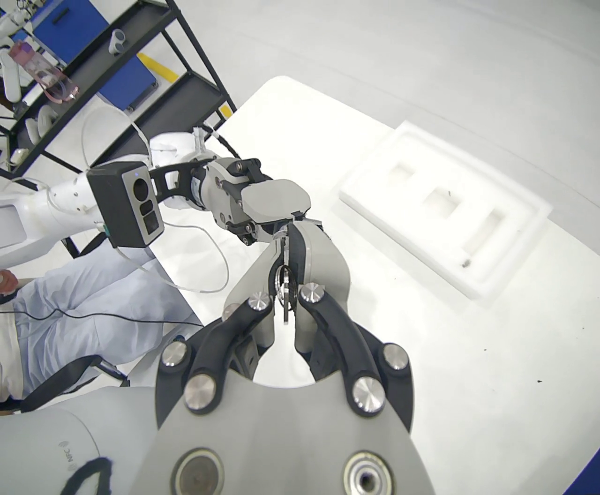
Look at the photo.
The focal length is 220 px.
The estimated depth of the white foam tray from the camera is 38 cm.
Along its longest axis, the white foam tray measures 32 cm.
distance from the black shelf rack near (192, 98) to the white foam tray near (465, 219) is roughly 119 cm
